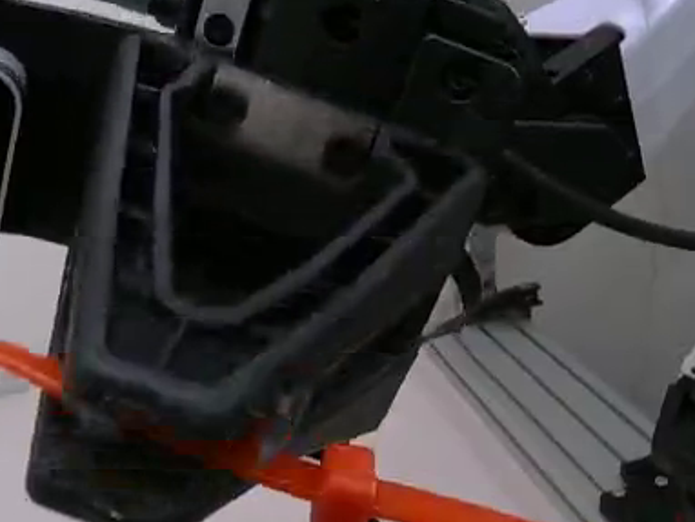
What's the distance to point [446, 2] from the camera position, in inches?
5.2in
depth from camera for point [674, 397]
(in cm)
44.5cm
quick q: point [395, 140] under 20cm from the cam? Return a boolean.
true
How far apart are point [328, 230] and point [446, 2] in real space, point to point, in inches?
1.9in
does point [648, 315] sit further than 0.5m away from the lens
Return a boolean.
true
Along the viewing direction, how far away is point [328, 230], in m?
0.124m
